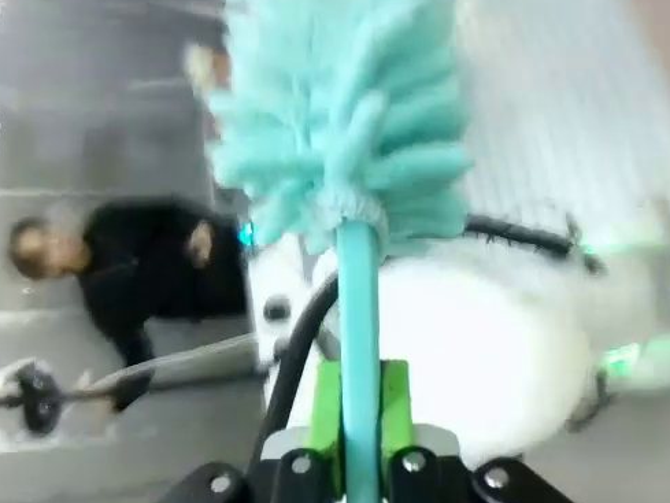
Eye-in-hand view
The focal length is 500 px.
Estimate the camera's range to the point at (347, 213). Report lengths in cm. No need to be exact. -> 12 cm
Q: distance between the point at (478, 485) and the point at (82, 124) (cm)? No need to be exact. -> 296 cm
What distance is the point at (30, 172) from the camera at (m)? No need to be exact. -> 2.27 m
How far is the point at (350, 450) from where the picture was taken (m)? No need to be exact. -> 0.11 m
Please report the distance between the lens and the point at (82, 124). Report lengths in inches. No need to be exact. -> 99 in
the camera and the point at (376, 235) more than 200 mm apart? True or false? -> False
